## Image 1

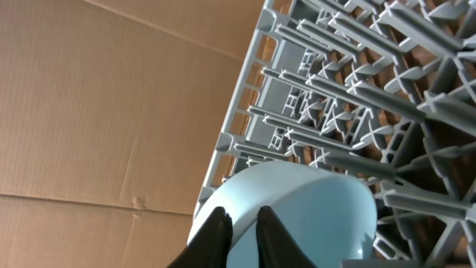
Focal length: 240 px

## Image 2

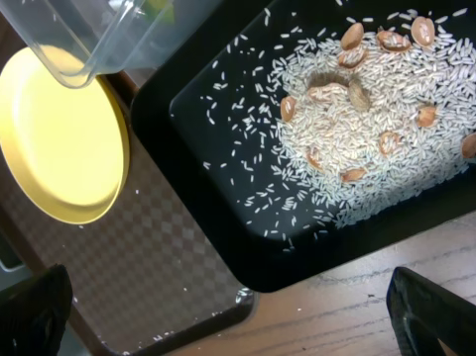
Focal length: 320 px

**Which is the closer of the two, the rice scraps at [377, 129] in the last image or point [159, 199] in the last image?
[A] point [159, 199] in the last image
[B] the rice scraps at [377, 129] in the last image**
B

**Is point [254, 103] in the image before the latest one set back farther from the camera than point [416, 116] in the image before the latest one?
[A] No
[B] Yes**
B

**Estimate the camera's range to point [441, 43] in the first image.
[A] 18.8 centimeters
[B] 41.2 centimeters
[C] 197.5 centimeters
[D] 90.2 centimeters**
A

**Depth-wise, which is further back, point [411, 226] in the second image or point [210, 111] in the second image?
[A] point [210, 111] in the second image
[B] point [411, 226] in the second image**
A

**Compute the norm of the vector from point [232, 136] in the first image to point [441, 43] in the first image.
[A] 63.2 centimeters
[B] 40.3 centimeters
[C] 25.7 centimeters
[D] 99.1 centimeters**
C

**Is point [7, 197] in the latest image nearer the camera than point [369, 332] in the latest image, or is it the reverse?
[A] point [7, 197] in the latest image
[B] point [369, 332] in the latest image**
B

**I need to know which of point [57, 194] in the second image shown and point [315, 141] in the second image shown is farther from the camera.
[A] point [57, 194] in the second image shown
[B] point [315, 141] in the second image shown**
A

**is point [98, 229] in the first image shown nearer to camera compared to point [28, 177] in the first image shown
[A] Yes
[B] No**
B

